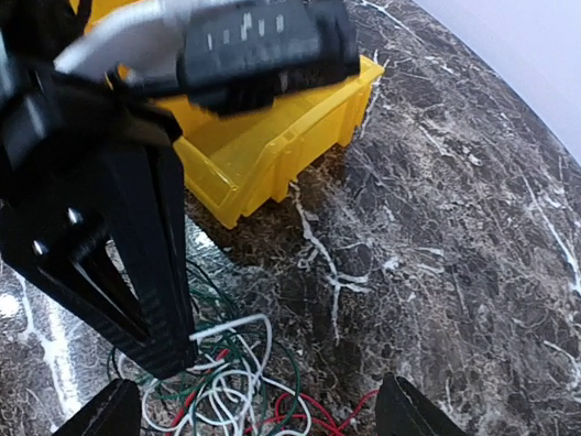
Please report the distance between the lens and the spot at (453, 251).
approximately 11.9 inches
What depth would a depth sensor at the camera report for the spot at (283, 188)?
approximately 11.5 inches
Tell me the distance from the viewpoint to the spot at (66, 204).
approximately 4.0 inches
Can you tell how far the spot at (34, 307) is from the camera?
approximately 9.3 inches
